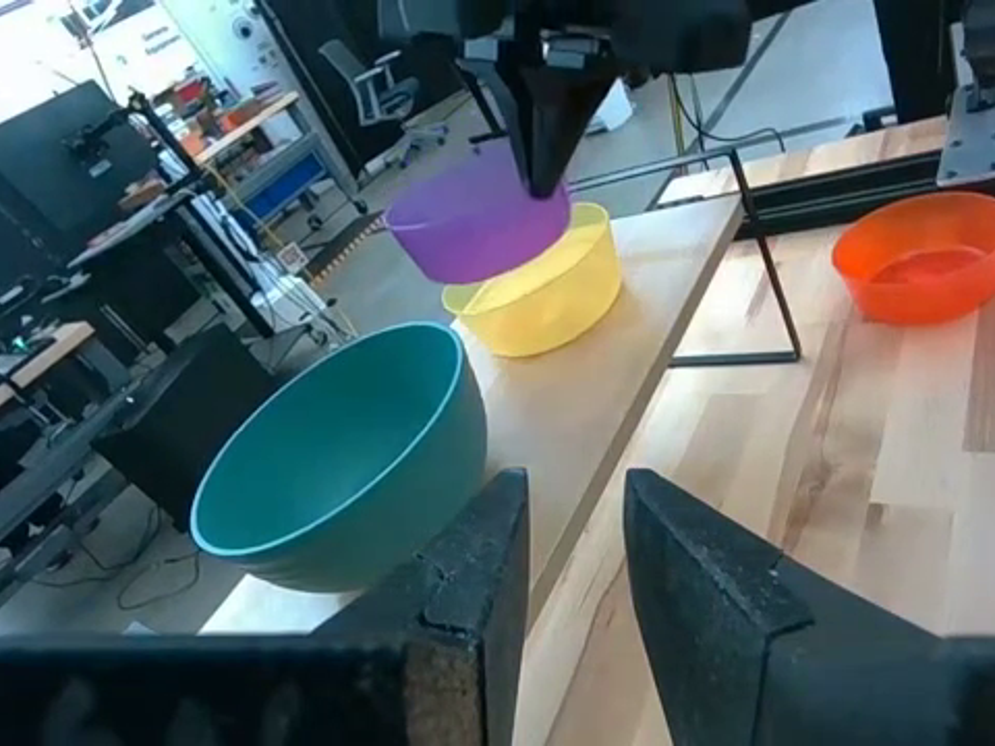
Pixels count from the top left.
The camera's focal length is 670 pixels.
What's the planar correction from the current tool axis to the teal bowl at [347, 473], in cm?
left: 10.6 centimetres; down: 12.4 centimetres
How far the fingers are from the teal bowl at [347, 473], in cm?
29.1 centimetres
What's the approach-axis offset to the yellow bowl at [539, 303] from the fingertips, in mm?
286 millimetres
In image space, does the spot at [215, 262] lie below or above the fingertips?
above
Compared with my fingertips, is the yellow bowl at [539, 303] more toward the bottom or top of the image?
top
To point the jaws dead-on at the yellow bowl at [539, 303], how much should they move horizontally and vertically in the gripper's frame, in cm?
right: 0.3 centimetres; down: 3.7 centimetres
